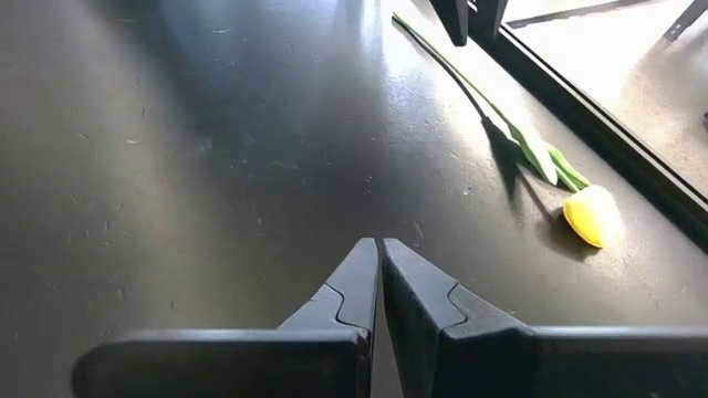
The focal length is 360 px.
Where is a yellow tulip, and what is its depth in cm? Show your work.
Location: (591, 211)
Edge pixels: (579, 192), (611, 242)
Size in the image = sqrt((611 - 579)^2 + (242 - 192)^2) = 59 px
Real size ≈ 4.2 cm
Depth = focal length * real size / size in the image = 360 * 4.2 / 59 = 25.6 cm
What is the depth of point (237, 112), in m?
0.305
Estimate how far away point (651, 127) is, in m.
1.713
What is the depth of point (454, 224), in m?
0.272
